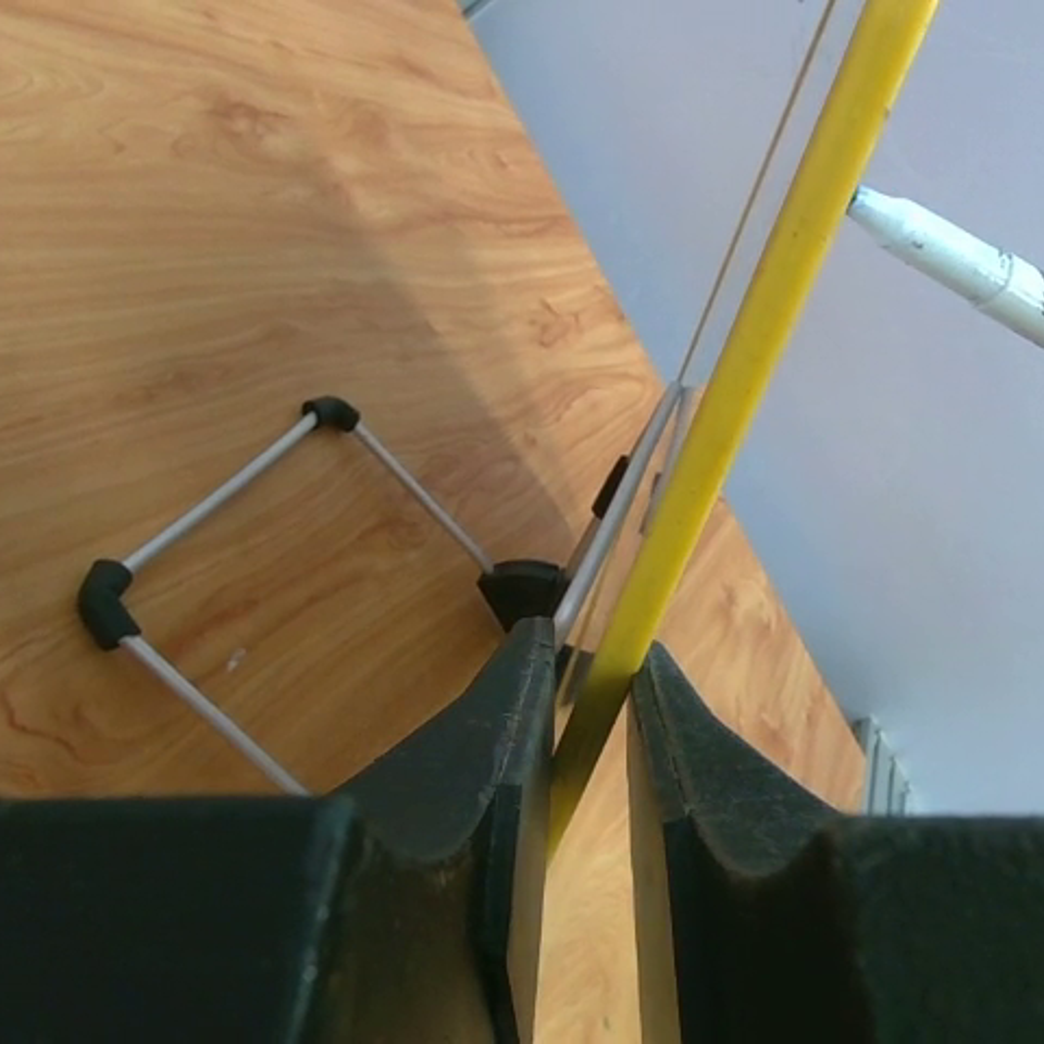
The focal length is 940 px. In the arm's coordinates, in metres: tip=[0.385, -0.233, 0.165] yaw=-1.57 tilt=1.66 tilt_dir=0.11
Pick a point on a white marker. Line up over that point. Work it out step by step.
White marker: pixel (973, 266)
Going straight down, the gripper lands at: (63, 912)
Offset right in the picture ~ -0.002 m
Offset up in the picture ~ 0.036 m
Picture right, in the arm's axes = (cos(yaw), sin(yaw)) = (cos(-1.57), sin(-1.57)) = (0.001, -1.000)
Picture up, in the arm's axes = (-sin(yaw), cos(yaw)) = (1.000, 0.001)
Move = offset right * picture right + offset up * picture up = -0.002 * (0.001, -1.000) + 0.036 * (1.000, 0.001) = (0.036, 0.002) m
Target = tip + move = (0.385, -0.233) + (0.036, 0.002) = (0.421, -0.231) m
Distance to move = sqrt(0.036**2 + 0.002**2) = 0.036 m
Lined up to begin with (within 0.02 m)? 0.036 >= 0.02, so no
